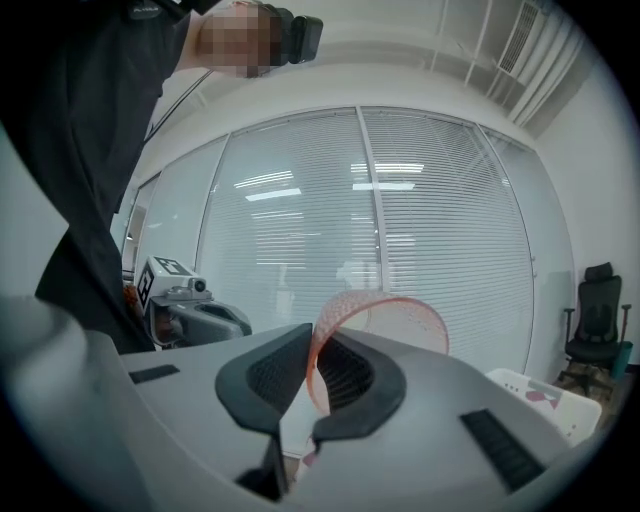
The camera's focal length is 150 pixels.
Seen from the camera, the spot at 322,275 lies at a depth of 0.70 meters.
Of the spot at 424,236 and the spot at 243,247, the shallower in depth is the spot at 424,236.
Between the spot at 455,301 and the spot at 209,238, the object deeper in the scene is the spot at 209,238.
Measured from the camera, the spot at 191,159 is 1.10 meters away.
